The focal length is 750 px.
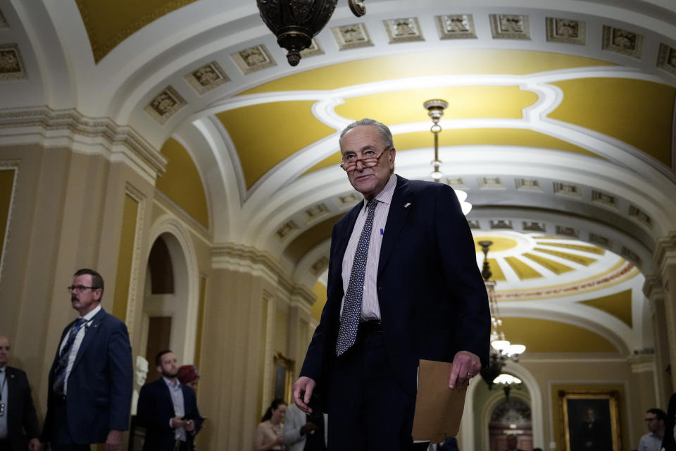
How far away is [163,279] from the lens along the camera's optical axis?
9570 millimetres

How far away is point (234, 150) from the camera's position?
32.1 ft

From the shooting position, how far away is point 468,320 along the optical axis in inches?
85.3

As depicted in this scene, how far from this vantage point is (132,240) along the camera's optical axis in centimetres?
698

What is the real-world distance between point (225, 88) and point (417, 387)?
5.86 m

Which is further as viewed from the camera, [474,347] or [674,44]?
[674,44]

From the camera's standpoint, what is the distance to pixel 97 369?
4.21 m

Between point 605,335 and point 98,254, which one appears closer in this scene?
point 98,254

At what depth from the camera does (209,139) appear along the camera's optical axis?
369 inches

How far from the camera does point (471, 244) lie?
233cm

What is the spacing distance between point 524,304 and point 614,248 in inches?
275

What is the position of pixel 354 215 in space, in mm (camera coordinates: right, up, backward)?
(58, 36, -2652)

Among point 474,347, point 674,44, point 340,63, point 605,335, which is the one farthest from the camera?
point 605,335

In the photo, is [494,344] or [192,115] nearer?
[192,115]

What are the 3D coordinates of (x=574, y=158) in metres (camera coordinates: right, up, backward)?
(3.12, 0.88, -9.90)

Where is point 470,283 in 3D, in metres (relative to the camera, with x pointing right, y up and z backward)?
(0.39, -0.17, -2.22)

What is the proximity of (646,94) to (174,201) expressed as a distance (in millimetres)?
5520

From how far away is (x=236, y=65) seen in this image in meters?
7.20

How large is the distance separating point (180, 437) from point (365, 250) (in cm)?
422

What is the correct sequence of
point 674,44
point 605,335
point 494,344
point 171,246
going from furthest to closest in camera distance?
point 605,335, point 494,344, point 171,246, point 674,44

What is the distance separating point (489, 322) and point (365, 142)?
709 mm

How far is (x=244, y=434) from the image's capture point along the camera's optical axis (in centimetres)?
1008

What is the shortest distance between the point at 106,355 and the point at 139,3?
3.33 metres
